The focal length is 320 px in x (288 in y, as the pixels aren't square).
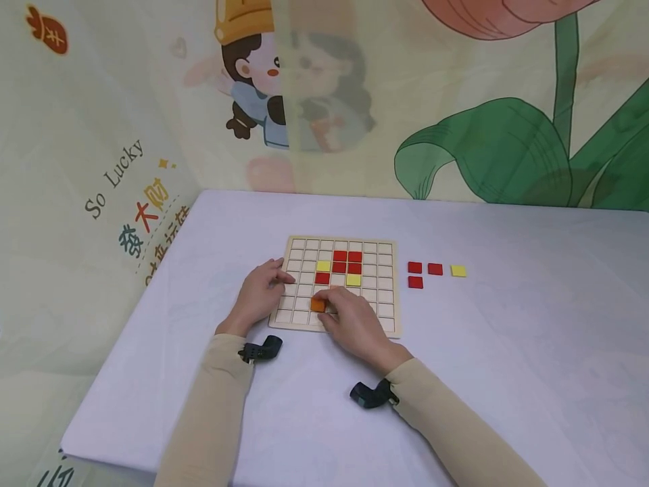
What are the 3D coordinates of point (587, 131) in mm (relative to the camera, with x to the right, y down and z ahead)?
(443, -210, 552)

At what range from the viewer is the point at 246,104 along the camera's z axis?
57.6 cm

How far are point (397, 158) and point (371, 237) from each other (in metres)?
0.18

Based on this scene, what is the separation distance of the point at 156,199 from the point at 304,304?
1.310ft

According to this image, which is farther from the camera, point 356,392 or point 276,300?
point 276,300

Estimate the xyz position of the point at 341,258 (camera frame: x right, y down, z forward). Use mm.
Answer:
(34, 32, 626)

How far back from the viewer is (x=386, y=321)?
54.0 centimetres

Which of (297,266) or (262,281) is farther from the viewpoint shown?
(297,266)

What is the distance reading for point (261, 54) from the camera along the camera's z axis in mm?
495

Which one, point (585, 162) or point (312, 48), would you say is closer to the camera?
point (312, 48)

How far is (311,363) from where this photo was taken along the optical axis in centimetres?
50.0

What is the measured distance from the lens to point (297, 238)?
66.6 centimetres

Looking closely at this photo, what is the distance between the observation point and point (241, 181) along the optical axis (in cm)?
74.8

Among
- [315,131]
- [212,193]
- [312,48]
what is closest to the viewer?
[312,48]

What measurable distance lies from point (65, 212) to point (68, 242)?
0.154 ft

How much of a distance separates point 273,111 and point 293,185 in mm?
195

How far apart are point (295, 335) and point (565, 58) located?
60.2 centimetres

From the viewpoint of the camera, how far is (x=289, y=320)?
0.55 metres

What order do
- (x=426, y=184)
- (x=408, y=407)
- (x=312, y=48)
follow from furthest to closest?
1. (x=426, y=184)
2. (x=312, y=48)
3. (x=408, y=407)

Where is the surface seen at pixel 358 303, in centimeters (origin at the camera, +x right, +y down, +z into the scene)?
(5.3, 10.2, 49.4)

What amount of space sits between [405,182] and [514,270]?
284mm

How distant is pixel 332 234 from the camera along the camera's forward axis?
0.67 metres

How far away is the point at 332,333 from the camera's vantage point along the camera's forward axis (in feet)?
1.62
